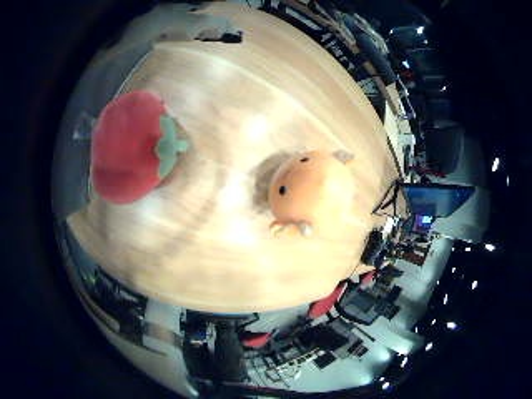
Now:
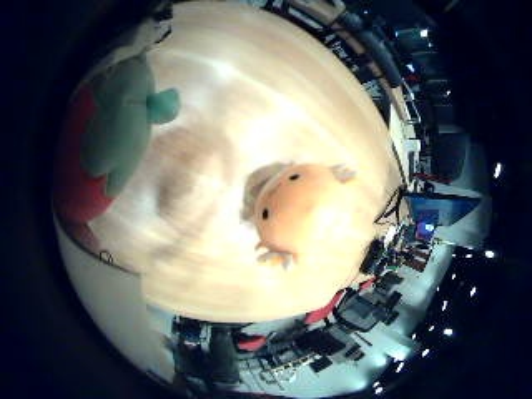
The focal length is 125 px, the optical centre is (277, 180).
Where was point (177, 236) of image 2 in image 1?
[191, 222]
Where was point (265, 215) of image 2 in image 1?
[281, 191]
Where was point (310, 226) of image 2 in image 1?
[322, 196]
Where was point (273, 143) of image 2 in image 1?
[281, 135]
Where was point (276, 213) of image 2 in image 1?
[292, 188]
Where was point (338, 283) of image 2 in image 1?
[341, 271]
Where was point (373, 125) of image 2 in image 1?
[369, 121]
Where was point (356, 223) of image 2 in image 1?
[355, 211]
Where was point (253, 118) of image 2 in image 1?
[263, 113]
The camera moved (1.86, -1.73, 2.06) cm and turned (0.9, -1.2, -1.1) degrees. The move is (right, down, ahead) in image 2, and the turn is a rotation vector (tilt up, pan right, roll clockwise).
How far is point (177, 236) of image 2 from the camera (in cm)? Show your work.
Same point in image 1: (191, 222)
Lens distortion: too large to triangulate
Depth ~ 14.1 cm
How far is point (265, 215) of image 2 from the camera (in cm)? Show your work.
Same point in image 1: (281, 191)
Lens distortion: small
Corrected for the turn = (281, 191) rotated by (-0.9, 1.2, 1.1) degrees = (283, 193)
Disparity in y = 193 - 215 = -22 px
Pixels from centre = 193 - 180 = 13 px
Depth = (focal length * move down - pixels from centre * move ahead) / disparity = (125 * (-1.73) - 13 * 2.06) / (-22) = (-216.25 - 26.78) / (-22) = -243.03 / (-22) = 11.0 cm
